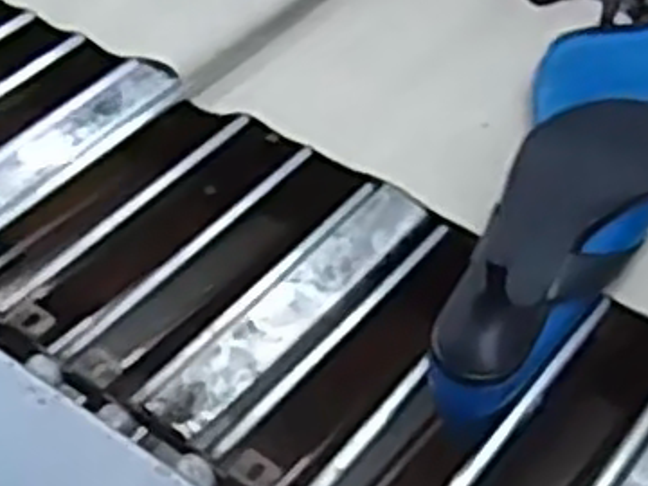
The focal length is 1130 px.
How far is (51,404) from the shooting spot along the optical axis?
68.4 centimetres

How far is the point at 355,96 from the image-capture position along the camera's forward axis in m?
0.95

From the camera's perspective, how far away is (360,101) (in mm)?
942

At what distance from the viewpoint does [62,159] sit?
0.91 m

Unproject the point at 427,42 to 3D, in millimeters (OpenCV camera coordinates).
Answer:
(91, -177, 985)

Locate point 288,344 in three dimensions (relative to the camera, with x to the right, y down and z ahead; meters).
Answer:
(-0.023, 0.067, 0.753)

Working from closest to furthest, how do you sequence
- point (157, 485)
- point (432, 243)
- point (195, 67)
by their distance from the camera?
point (157, 485), point (432, 243), point (195, 67)

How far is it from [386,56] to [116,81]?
233 mm

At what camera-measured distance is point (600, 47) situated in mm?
864

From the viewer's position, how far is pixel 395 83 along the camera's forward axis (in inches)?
37.54

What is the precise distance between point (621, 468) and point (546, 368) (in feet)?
0.26

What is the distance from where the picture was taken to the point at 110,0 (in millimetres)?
1054

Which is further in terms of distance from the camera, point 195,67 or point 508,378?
point 195,67

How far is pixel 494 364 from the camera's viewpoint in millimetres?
698

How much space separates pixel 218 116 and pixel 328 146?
0.331ft

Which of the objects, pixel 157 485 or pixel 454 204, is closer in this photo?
pixel 157 485

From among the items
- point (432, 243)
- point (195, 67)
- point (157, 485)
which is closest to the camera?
point (157, 485)

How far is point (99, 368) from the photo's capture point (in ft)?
2.42

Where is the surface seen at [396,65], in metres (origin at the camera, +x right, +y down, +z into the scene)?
(0.063, -0.154, 0.968)

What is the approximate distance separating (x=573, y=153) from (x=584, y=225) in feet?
0.18

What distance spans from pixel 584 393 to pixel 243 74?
39.1 centimetres

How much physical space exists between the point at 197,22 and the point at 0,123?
20.5 cm
